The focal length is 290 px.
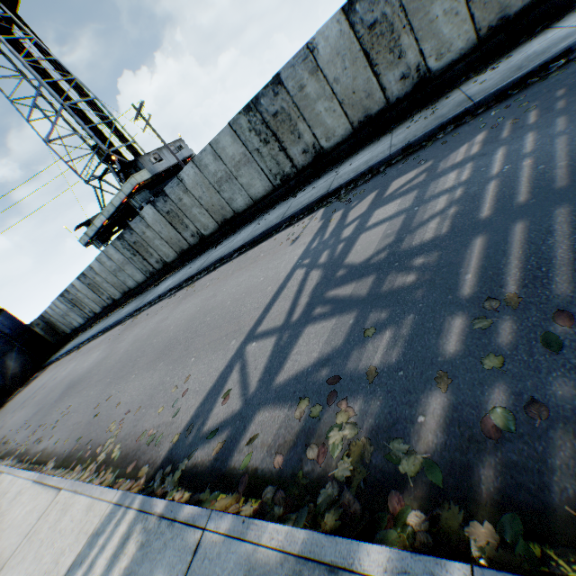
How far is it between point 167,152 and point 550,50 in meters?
29.4

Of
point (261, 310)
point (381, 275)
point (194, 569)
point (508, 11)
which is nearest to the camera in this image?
point (194, 569)

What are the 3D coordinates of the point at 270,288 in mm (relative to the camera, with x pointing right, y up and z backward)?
(-360, -9, -5906)

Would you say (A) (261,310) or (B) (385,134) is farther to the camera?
(B) (385,134)

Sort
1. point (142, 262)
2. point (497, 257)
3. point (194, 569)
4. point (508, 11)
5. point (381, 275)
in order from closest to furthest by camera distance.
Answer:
1. point (194, 569)
2. point (497, 257)
3. point (381, 275)
4. point (508, 11)
5. point (142, 262)

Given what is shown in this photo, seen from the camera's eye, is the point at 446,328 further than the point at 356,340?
No

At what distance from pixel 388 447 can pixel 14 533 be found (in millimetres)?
5890

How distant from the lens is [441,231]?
12.1ft

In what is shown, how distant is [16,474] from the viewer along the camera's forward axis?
6.45 metres

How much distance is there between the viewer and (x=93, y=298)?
21.7m

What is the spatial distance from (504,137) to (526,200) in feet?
7.00

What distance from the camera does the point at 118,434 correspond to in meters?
5.18

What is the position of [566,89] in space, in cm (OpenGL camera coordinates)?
(428, 305, -443)

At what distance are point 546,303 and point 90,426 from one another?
8.22 meters

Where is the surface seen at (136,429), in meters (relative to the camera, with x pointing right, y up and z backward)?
(-2.56, -2.40, -4.87)

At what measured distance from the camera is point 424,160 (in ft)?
19.4

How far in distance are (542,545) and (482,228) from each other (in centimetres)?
285

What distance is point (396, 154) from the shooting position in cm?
709

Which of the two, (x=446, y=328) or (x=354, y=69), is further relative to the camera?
(x=354, y=69)

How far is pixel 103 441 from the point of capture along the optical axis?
5344 mm

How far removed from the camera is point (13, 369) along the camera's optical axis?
24641 millimetres

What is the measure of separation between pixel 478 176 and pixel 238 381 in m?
4.48

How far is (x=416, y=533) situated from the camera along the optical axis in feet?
5.34
